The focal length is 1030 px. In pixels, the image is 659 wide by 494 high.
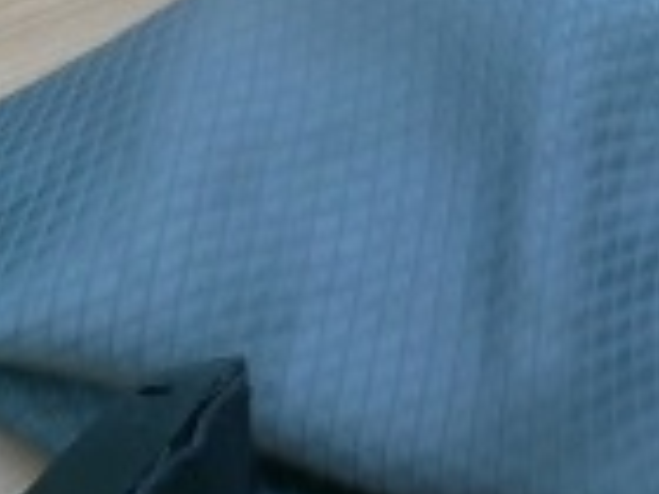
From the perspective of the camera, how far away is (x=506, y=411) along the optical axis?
9.7 centimetres

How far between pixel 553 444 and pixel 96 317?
1.81 inches

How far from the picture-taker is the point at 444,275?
4.07 inches

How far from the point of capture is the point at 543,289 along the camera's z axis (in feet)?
0.329

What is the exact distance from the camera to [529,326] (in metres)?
0.099

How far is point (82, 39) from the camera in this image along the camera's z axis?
0.182 meters

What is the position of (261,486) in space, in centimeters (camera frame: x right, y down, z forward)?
(-0.7, 2.5, 10.7)

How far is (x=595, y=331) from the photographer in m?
0.100

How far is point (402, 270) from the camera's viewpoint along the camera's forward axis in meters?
0.104

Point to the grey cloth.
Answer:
(520, 256)

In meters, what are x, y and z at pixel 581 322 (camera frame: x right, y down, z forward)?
(0.025, 0.007, 0.100)

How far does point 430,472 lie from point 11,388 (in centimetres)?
4.5

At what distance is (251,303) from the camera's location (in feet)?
0.336
